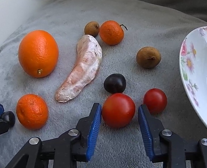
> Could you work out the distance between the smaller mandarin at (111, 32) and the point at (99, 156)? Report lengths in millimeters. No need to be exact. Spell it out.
One hundred forty-eight millimetres
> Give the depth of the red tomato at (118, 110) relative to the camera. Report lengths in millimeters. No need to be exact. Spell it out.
One hundred nine millimetres
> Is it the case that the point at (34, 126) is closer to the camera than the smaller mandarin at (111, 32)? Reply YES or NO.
YES
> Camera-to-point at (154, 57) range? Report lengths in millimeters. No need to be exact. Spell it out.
One hundred thirty-seven millimetres
